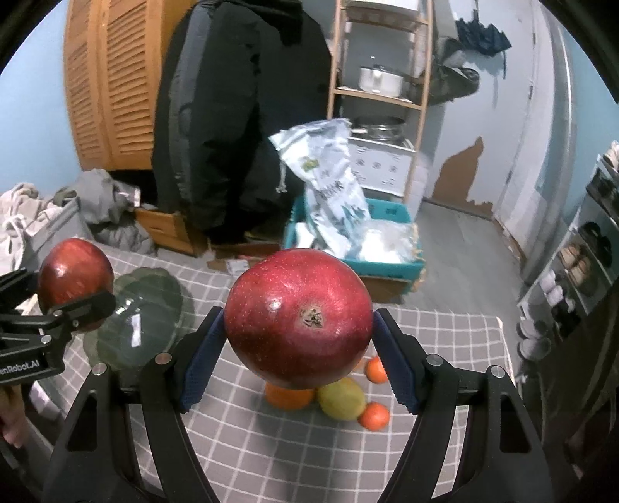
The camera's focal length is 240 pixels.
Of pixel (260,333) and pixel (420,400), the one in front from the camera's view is pixel (420,400).
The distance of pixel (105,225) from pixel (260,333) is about 106 cm.
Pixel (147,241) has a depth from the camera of 95 cm.
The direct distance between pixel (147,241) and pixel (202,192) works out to 58 cm.
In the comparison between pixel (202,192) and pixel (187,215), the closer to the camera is pixel (202,192).
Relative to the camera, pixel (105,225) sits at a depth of 76 cm.
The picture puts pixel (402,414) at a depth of 28 cm.
